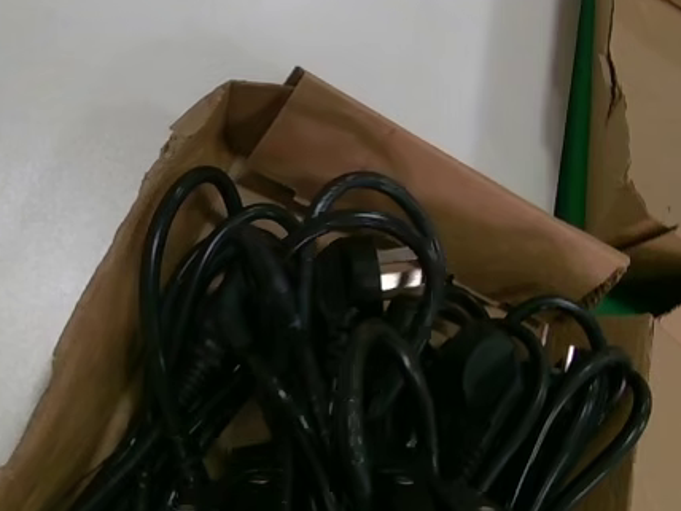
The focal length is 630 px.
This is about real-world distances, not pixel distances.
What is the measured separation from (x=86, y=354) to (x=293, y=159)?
11.9cm

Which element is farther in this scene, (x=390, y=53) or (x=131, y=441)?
(x=390, y=53)

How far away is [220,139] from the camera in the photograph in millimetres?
252

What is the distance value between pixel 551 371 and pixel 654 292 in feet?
0.419

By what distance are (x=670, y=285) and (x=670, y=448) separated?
8.4 cm

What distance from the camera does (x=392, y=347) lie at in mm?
191

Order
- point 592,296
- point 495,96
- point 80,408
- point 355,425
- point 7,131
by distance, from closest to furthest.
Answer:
1. point 355,425
2. point 80,408
3. point 7,131
4. point 592,296
5. point 495,96

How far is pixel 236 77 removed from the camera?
0.974 feet

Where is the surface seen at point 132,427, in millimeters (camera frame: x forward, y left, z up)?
(222, 75, -62)

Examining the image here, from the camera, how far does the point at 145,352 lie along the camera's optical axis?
0.683 feet

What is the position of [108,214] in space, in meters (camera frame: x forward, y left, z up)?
(0.251, 0.096, 0.017)

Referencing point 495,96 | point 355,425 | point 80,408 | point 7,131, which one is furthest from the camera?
point 495,96

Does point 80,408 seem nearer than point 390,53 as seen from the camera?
Yes

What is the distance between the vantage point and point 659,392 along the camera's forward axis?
0.997 feet

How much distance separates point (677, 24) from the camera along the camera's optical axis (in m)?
0.450

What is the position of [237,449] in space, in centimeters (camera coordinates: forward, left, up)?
(23.2, 3.8, -7.2)

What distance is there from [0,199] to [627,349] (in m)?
0.276

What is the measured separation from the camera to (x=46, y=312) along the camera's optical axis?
23.0cm

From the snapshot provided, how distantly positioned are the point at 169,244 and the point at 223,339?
46 mm

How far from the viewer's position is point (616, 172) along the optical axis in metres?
0.315

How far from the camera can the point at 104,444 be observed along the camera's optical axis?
0.221 m

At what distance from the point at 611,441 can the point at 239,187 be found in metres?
0.182

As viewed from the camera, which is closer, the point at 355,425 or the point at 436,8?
the point at 355,425
